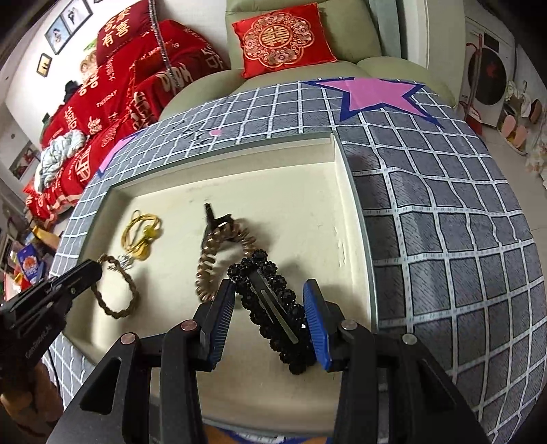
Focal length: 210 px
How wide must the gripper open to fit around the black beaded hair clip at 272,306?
25 mm
